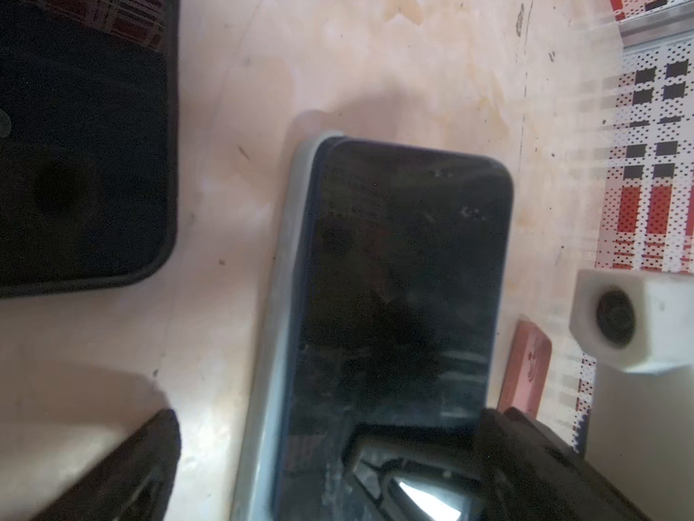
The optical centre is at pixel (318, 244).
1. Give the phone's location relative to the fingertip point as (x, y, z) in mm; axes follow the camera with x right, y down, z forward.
[26, -38, 20]
